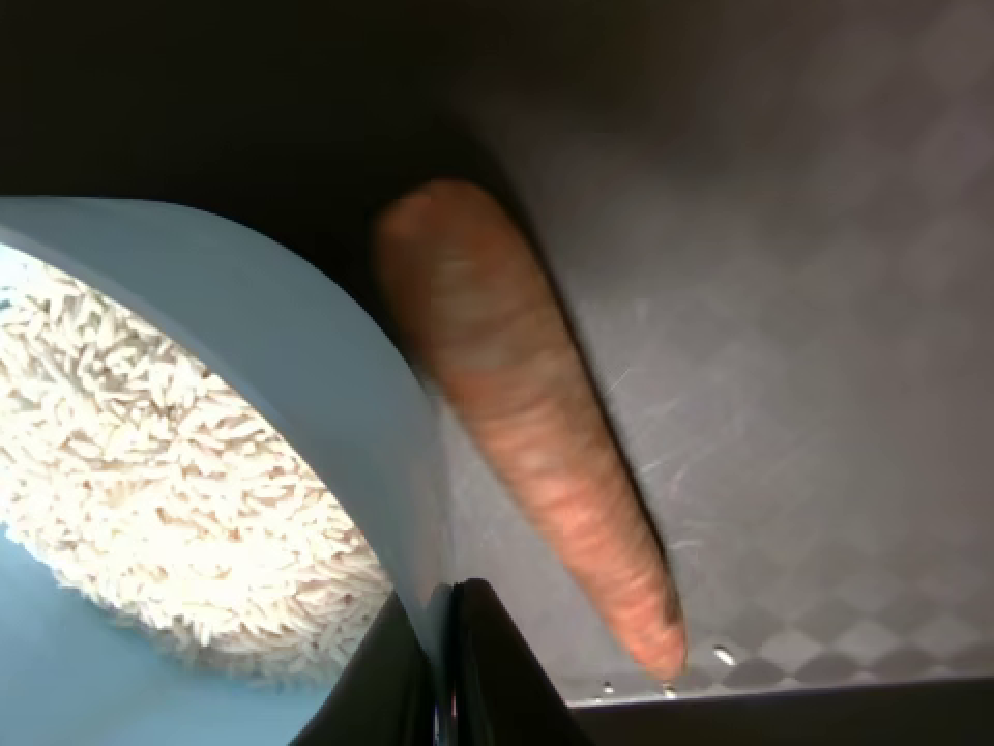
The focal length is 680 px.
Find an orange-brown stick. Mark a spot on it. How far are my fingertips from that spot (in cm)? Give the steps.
Where the fingertips would meet: pixel (429, 613), depth ≈ 9.5 cm
Orange-brown stick: pixel (469, 297), depth ≈ 11.0 cm
Forward = object depth − fingertip depth = 11.0 − 9.5 = 1.5 cm
Right of the fingertips ≈ 0.6 cm
Down from the fingertips ≈ -4.6 cm
Straight-line distance = √(forward² + right² + down²) = √(1.5² + 0.6² + (-4.6)²) = 4.9 cm
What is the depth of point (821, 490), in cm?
14.2
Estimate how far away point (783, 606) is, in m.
0.155
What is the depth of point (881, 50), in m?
0.108
